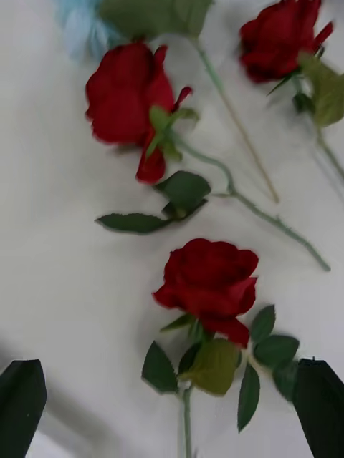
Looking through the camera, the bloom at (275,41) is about 250 millimetres away.
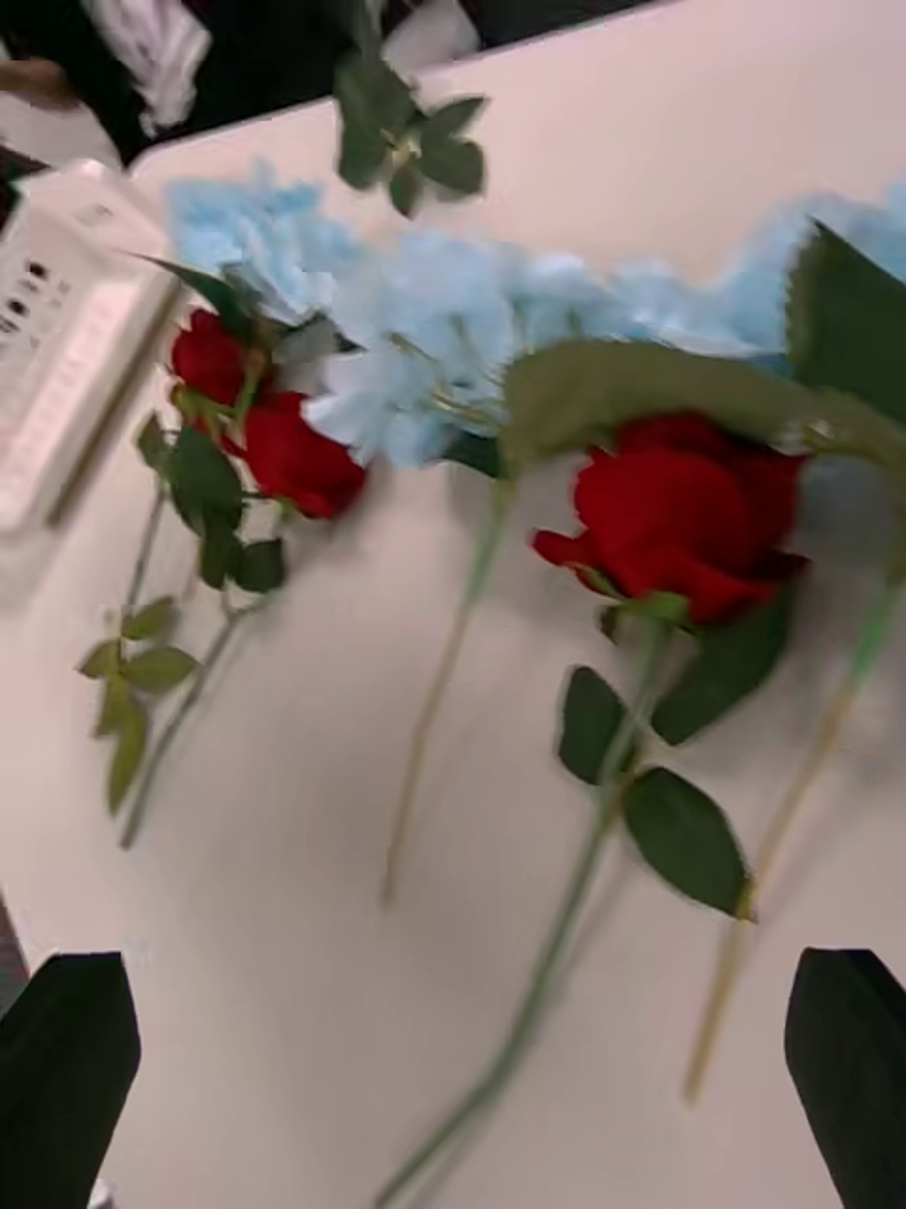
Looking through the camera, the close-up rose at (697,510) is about 229 millimetres away.
